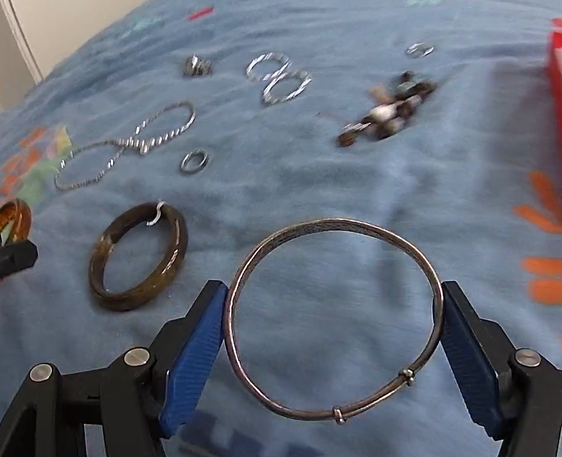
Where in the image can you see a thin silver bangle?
(332, 319)

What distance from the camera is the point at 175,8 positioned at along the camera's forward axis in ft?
2.00

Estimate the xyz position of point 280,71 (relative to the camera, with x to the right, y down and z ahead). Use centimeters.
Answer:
(-0.4, -14.2, 30.3)

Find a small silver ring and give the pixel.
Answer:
(195, 161)

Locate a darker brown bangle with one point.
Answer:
[138,259]

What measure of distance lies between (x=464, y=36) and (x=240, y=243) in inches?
11.85

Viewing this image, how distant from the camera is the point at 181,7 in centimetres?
59.6

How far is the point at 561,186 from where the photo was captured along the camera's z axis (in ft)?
0.52

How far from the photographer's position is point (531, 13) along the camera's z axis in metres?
0.32

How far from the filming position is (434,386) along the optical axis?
12.2cm

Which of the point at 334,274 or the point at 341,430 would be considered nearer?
the point at 341,430

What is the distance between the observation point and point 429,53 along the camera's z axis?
0.27 meters

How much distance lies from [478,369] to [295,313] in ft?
0.32

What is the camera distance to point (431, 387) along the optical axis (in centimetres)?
12.3

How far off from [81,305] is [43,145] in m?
0.28

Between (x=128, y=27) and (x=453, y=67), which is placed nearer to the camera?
(x=453, y=67)

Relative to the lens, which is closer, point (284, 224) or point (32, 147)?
point (284, 224)

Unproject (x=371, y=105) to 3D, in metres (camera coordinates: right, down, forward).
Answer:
(0.064, -0.087, 0.236)

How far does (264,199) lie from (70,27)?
133.3cm

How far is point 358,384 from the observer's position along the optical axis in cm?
13.3
